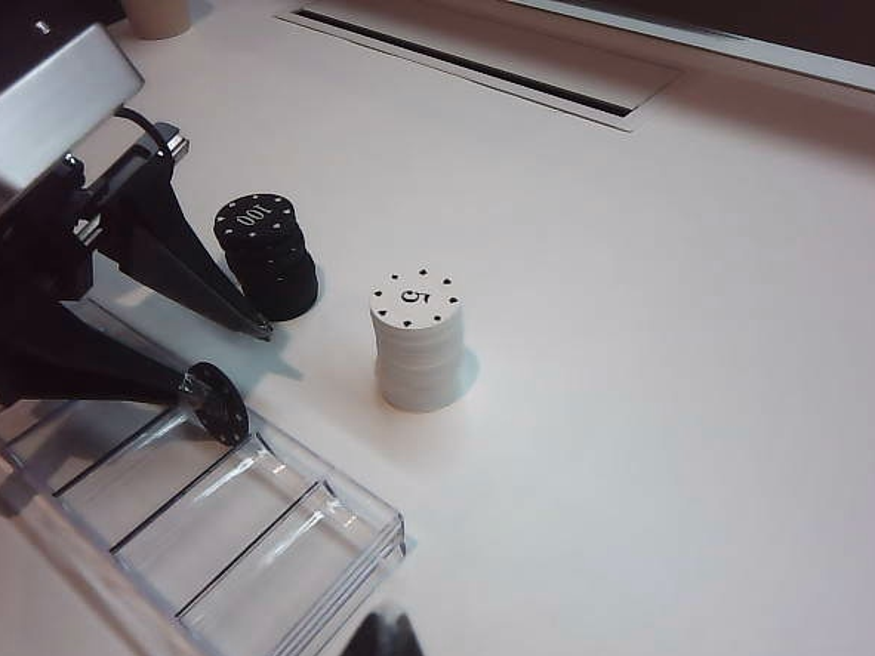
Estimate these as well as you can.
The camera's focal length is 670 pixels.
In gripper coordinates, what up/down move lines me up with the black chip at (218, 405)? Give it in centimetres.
Down by 8.4cm

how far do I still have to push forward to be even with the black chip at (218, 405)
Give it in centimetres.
16.5cm

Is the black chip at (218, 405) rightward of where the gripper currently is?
No

